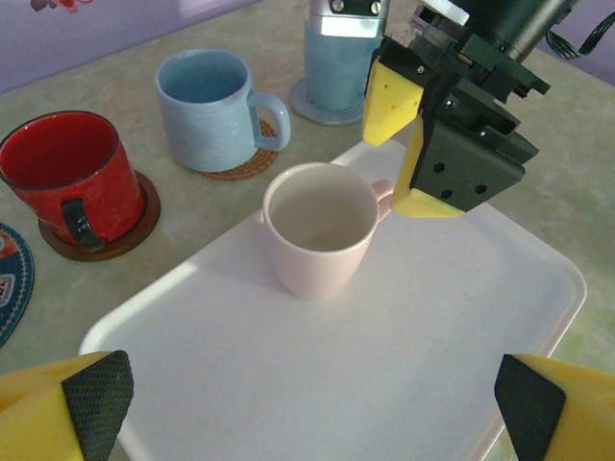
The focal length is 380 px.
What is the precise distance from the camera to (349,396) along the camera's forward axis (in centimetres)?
28.9

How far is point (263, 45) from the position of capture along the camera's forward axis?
1.834 ft

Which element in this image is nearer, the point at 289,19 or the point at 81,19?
the point at 81,19

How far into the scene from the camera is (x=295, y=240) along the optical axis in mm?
346

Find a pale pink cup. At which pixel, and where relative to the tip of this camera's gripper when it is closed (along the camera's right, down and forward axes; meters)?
[320, 227], offset (0.010, -0.032, 0.240)

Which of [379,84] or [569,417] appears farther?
[379,84]

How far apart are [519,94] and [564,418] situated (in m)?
0.17

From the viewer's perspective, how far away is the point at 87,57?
1.756ft

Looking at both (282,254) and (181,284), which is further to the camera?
(181,284)

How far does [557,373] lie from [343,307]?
0.26 meters

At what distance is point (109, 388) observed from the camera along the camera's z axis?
0.09m

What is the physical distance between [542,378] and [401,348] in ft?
0.81

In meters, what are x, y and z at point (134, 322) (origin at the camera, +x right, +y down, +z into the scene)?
(-0.144, 0.076, 0.311)

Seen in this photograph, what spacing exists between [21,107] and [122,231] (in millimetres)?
257

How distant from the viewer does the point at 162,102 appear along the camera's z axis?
34.9 centimetres

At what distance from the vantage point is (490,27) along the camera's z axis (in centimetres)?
19.1

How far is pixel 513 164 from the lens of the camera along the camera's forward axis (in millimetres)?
187

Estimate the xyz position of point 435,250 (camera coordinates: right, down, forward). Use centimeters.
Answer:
(12.6, 2.0, 36.9)
